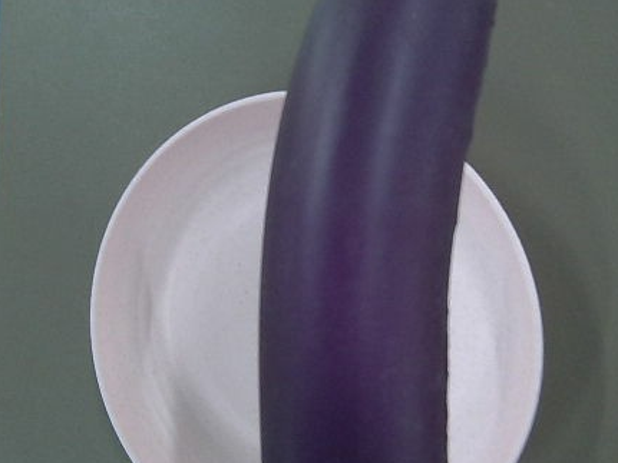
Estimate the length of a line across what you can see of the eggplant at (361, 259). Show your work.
Physical size ≈ 3.5 cm
Endpoints: (263, 252), (448, 267)
Size in pixels = √((448 − 263)² + (267 − 252)²) = 186 px
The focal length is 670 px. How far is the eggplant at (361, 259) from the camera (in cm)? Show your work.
Depth = focal length × physical size ÷ size in pixels = 670 × 3.5 ÷ 186 = 12.6 cm
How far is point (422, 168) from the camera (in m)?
0.117
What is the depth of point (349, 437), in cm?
11.6
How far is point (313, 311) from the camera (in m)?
0.117
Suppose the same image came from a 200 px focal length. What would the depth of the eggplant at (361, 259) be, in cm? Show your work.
Depth = focal length × physical size ÷ size in pixels = 200 × 3.5 ÷ 186 = 3.8 cm
